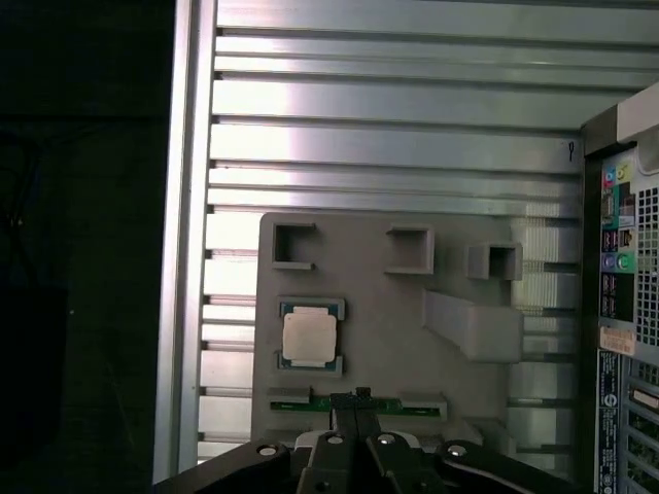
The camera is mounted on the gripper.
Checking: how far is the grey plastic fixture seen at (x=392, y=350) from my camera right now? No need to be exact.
Roughly 35 cm.
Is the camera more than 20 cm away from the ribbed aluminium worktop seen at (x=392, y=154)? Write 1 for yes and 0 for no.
1
